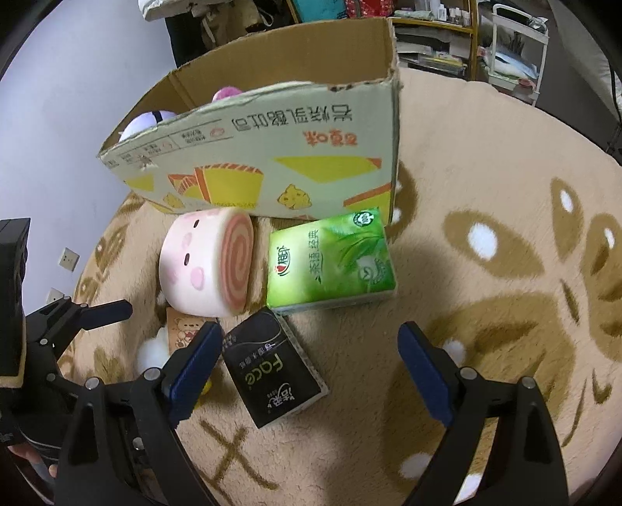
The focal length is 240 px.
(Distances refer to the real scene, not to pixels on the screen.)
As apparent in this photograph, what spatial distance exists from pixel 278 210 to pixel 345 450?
0.570 ft

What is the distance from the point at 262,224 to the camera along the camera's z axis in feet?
0.636

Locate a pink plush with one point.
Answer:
(228, 93)

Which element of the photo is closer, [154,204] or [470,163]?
[470,163]

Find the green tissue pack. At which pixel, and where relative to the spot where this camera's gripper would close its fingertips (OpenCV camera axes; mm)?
(331, 261), offset (11, -35, 2)

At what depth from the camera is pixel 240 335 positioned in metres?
0.139

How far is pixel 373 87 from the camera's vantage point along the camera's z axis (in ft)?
0.229

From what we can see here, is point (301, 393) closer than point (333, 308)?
Yes

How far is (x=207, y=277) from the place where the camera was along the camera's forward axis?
0.431 ft

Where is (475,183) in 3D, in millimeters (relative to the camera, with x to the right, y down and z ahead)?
(139, -63, 159)

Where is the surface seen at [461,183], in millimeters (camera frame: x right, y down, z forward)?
(126, -62, 163)

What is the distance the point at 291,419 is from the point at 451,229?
0.170 meters

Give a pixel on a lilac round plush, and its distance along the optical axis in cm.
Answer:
(145, 119), 14.5 cm

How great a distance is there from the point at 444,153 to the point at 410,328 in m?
0.170

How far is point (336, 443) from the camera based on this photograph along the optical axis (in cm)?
11.6

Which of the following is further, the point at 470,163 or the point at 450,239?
the point at 470,163

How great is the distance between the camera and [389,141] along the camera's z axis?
0.094 metres

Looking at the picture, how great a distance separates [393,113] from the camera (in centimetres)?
8.0

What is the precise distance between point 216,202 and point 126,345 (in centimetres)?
17.9

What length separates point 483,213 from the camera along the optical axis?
0.485ft
